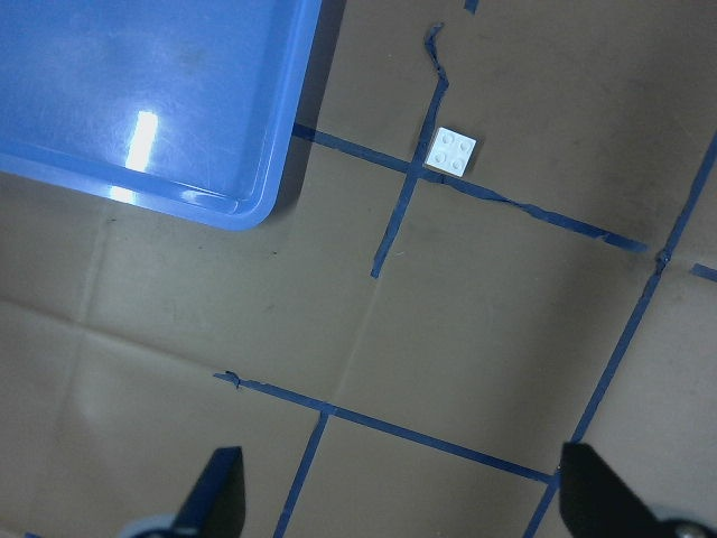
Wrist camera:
**Question:** Estimate the camera's range to the spot at (x=636, y=213).
(a) 36.9in
(b) 8.7in
(c) 18.0in
**Answer:** c

**Question:** The spot at (x=312, y=90) from the spot at (x=636, y=213), distance?
(a) 3.5in
(b) 6.4in
(c) 11.9in
(d) 22.1in
**Answer:** c

**Question:** Estimate, in the real 3D scene, the distance from the spot at (x=303, y=138) to the spot at (x=161, y=133).
(a) 4.8in
(b) 8.6in
**Answer:** a

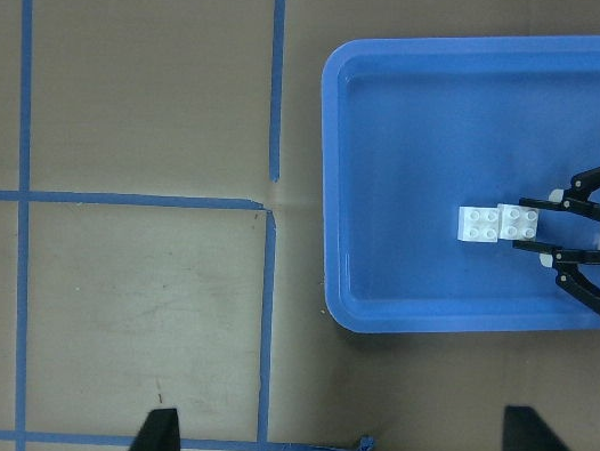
**Question:** Estimate the camera's range to the spot at (x=313, y=42).
(a) 179.3in
(b) 41.1in
(c) 19.7in
(d) 85.9in
**Answer:** c

**Question:** The spot at (x=145, y=317) from the spot at (x=484, y=75), distance?
(a) 15.8in
(b) 33.5in
(c) 23.0in
(d) 10.9in
**Answer:** a

**Question:** Estimate, in the real 3D scene, the distance from the spot at (x=313, y=42) to the spot at (x=410, y=62).
(a) 2.1in
(b) 3.7in
(c) 1.2in
**Answer:** b

